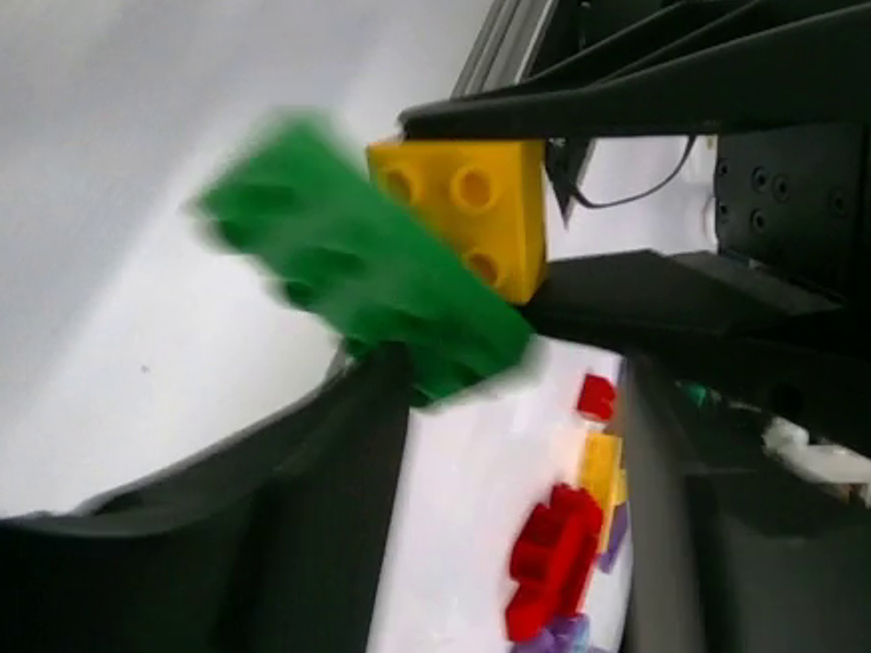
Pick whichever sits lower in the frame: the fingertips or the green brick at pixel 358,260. The fingertips.
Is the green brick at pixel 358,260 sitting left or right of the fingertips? Left.
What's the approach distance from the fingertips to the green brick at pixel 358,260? About 1.2 centimetres.
